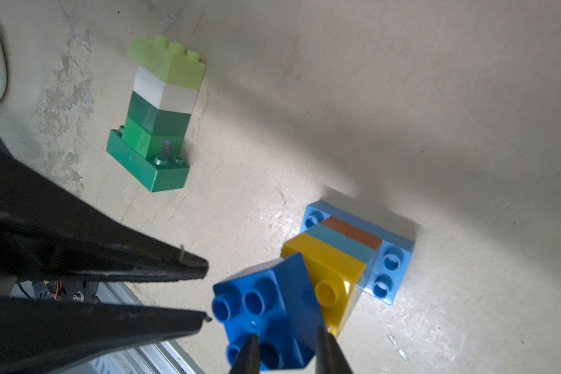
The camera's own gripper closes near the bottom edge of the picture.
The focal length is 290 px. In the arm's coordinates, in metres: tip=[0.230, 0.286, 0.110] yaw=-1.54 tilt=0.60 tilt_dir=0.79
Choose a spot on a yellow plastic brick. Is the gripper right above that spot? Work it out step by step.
Yellow plastic brick: pixel (328, 267)
Going straight down, the gripper lands at: (291, 357)
Gap right in the picture ~ 0.006 m
Gap up in the picture ~ 0.023 m
Picture right, in the arm's axes = (cos(yaw), sin(yaw)) = (cos(-1.54), sin(-1.54)) = (0.031, -1.000)
Picture up, in the arm's axes = (-sin(yaw), cos(yaw)) = (1.000, 0.031)
Move = gap right * picture right + gap up * picture up = 0.006 * (0.031, -1.000) + 0.023 * (1.000, 0.031) = (0.023, -0.005) m
Goal = tip + move = (0.230, 0.286) + (0.023, -0.005) = (0.253, 0.281) m
Length of the move = sqrt(0.023**2 + (-0.005)**2) = 0.024 m
Lined up (within 0.02 m)? 0.024 >= 0.02, so no
